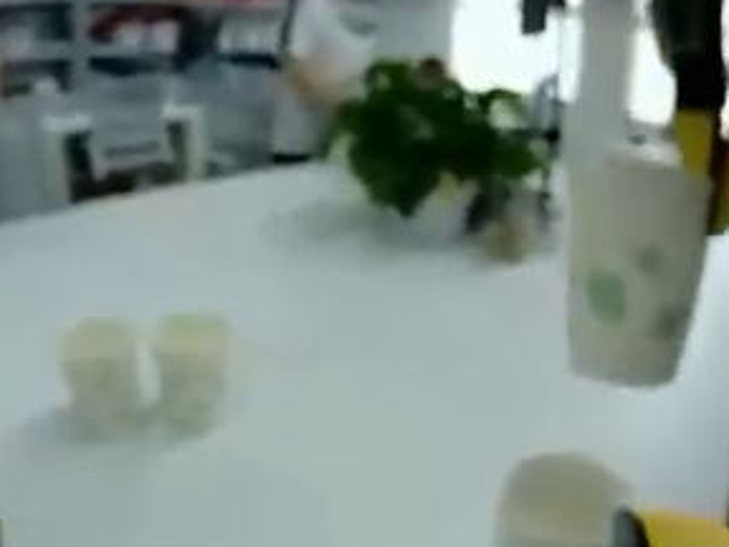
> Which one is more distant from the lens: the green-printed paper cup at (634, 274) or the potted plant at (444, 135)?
potted plant
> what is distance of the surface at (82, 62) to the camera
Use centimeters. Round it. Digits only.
445
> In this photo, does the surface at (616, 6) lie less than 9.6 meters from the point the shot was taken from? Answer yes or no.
Yes
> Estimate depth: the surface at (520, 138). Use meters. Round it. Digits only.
0.84
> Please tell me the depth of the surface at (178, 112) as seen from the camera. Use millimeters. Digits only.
2907
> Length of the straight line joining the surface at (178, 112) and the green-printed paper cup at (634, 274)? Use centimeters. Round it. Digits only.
310
